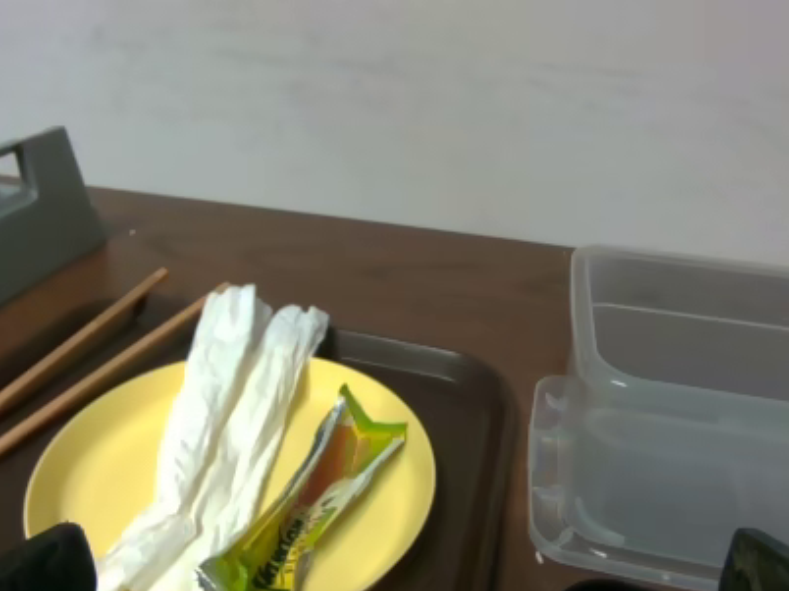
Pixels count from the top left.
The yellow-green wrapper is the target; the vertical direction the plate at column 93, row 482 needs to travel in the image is down.
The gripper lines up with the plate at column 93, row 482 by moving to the left.
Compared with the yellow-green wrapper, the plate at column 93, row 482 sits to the left in the photo.
